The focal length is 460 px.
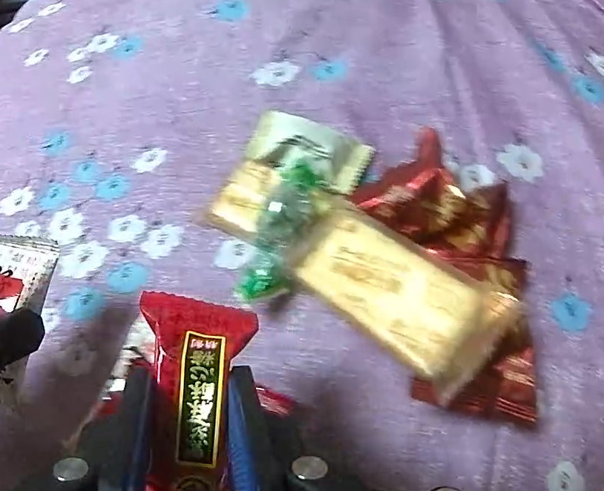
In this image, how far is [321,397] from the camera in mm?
175

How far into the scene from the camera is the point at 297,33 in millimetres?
279

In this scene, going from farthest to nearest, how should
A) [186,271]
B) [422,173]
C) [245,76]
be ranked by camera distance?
1. [245,76]
2. [186,271]
3. [422,173]

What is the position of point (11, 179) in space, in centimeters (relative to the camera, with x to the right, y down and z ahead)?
(-19.4, -4.8, 26.2)

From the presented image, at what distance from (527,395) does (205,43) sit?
28.4cm

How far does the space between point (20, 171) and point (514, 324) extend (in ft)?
0.98

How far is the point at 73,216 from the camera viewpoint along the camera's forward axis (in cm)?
23.6

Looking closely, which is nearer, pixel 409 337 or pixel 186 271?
pixel 409 337

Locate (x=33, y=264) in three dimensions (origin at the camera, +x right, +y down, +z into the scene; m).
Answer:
(-0.108, 0.007, 0.161)

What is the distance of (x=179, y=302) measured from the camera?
0.12 meters

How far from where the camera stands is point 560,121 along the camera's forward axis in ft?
0.70

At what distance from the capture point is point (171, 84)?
27.8 cm

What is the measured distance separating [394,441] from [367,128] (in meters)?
0.15

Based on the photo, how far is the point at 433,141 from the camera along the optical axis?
0.19m

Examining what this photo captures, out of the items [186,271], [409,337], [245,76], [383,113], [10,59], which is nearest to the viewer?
[409,337]

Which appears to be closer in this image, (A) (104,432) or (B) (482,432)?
(A) (104,432)

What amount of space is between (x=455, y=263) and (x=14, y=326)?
170 mm

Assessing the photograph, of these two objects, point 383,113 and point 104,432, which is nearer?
point 104,432

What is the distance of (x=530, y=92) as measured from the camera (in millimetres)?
227

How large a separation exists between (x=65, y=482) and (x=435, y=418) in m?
0.14

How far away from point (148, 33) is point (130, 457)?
32.4 cm

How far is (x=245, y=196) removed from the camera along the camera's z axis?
212 millimetres

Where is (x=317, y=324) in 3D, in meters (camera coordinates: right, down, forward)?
(0.007, 0.033, 0.190)
